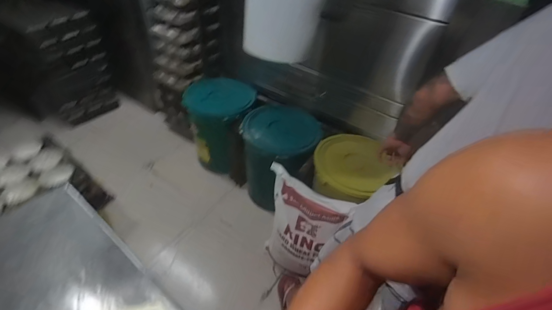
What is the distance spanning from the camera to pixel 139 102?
255.7 cm

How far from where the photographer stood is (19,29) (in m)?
1.890

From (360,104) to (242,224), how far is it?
3.166 ft

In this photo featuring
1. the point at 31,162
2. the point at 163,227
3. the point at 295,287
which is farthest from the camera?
the point at 163,227

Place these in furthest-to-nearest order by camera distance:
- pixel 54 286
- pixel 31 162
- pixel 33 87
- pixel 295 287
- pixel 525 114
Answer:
1. pixel 33 87
2. pixel 295 287
3. pixel 31 162
4. pixel 54 286
5. pixel 525 114

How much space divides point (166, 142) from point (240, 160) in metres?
0.796

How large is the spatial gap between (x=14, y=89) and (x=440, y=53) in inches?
108.79

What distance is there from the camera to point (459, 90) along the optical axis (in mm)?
590

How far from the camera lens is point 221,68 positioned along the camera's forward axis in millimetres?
1897

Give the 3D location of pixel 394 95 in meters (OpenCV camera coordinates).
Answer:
(0.605, -0.304, 1.475)

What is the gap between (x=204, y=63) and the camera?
186.5 centimetres

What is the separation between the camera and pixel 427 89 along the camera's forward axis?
2.125 ft

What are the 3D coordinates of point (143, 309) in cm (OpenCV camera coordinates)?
(-28.0, 32.7, 61.0)

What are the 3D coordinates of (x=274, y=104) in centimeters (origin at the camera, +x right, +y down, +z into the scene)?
(-1.2, -31.5, 181.0)

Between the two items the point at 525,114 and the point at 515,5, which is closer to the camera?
the point at 525,114

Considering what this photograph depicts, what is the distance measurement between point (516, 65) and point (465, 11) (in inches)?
30.91

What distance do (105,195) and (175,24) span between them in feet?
3.753

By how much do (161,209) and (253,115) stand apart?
75.3 cm

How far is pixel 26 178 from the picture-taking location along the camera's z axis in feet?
3.202

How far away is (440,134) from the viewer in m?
0.629

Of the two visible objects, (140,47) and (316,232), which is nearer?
(316,232)

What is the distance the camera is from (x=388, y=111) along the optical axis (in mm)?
1491

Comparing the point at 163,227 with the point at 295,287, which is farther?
the point at 163,227
